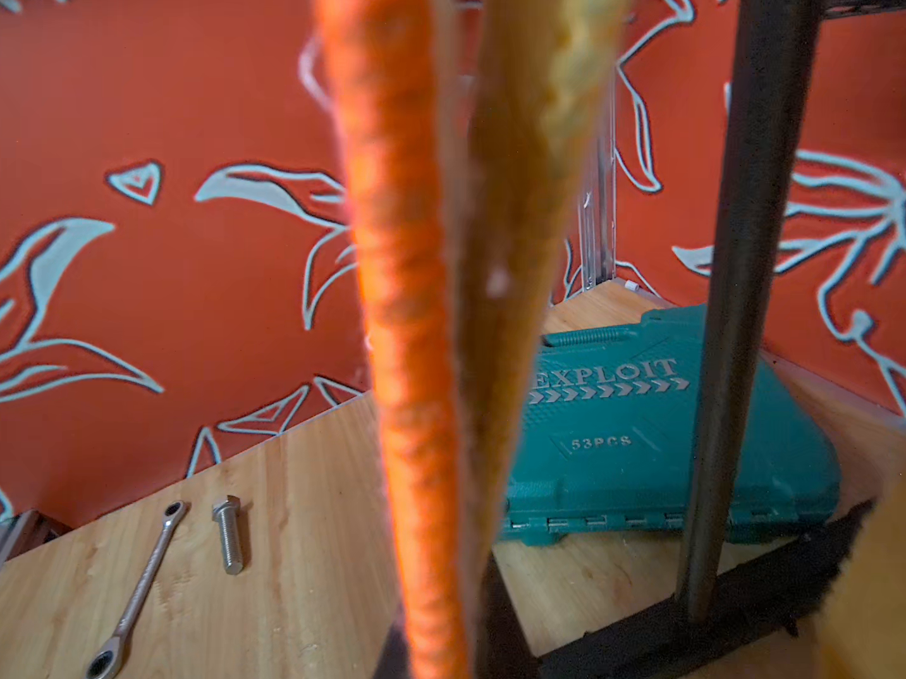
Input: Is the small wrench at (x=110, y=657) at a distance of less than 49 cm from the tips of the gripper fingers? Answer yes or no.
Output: Yes.
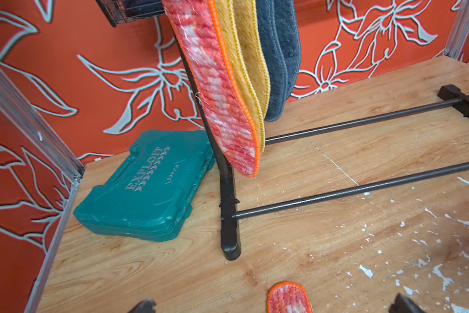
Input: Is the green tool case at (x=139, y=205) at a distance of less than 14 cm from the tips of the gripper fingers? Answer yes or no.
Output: No.
